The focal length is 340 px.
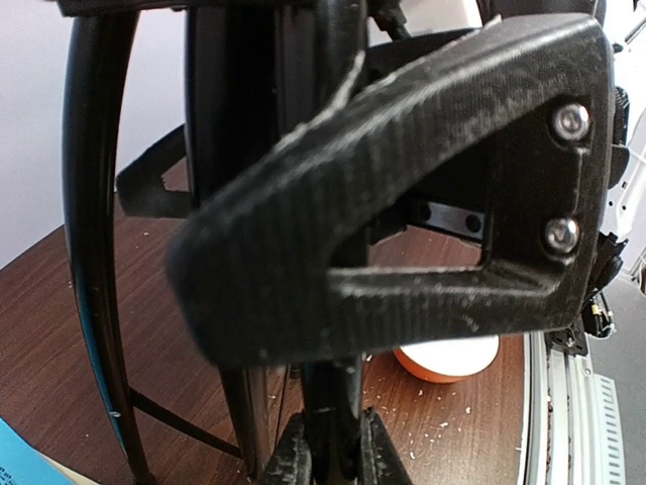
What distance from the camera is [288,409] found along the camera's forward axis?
0.28 meters

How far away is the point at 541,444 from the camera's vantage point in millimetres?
264

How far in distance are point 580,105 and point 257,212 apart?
0.05 meters

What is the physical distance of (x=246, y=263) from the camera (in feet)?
0.11

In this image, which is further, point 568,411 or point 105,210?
point 568,411

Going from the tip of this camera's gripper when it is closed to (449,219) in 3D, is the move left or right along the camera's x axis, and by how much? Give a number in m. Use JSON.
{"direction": "right", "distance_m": 0.038}

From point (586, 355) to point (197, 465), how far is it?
47.4 cm

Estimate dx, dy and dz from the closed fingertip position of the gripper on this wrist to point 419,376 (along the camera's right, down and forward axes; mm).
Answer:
(80, 64, 203)

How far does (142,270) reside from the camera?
393 millimetres

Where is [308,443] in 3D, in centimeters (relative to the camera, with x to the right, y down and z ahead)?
(-0.6, 4.5, 7.2)

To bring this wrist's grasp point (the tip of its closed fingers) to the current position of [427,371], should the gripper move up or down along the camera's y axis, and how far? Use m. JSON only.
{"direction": "down", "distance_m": 0.052}

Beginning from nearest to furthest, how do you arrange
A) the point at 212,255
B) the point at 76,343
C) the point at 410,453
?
the point at 212,255
the point at 410,453
the point at 76,343

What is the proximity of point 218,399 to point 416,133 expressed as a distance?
0.31m

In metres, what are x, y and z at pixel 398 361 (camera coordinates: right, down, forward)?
(0.069, 0.114, 0.340)

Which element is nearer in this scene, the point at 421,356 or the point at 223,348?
the point at 223,348

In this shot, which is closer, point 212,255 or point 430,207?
point 212,255

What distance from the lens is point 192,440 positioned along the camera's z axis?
24.4 centimetres

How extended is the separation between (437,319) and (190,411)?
29.2 centimetres

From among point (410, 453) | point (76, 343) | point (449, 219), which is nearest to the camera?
point (449, 219)

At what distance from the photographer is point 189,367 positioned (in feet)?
0.98

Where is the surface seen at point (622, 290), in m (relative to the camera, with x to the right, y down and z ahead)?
(0.554, 0.073, 0.484)

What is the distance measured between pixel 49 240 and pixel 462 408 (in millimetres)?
610

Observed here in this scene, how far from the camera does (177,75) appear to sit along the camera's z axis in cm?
58.1

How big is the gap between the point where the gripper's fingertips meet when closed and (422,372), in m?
0.21

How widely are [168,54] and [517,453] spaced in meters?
0.82

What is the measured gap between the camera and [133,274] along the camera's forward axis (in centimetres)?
38.4

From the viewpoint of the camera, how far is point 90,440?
0.711ft
